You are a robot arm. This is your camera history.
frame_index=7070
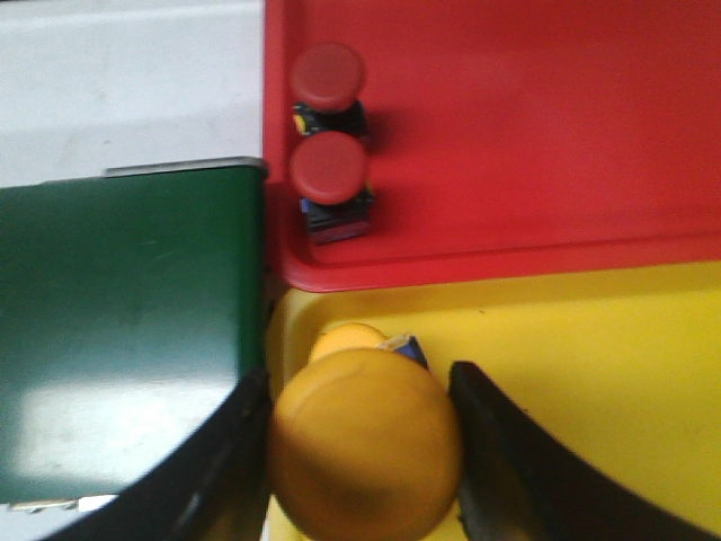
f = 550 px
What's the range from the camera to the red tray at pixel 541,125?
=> approximately 353 mm
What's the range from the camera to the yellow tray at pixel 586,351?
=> approximately 313 mm
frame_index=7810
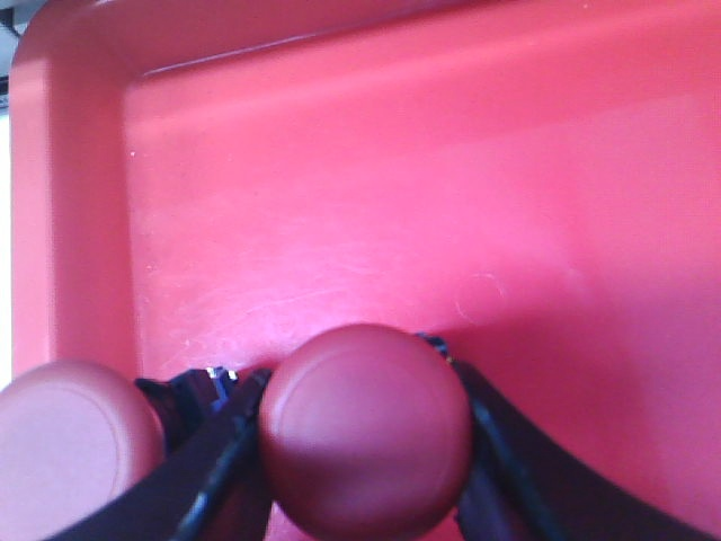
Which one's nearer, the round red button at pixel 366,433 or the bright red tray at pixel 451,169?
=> the round red button
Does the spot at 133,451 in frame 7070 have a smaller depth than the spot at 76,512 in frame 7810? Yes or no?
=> no
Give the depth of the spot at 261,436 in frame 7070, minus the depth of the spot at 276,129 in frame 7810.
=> -101 mm
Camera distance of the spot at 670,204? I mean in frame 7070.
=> approximately 334 mm
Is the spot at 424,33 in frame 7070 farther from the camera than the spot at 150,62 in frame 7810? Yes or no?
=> yes
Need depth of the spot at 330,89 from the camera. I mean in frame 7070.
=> approximately 282 mm
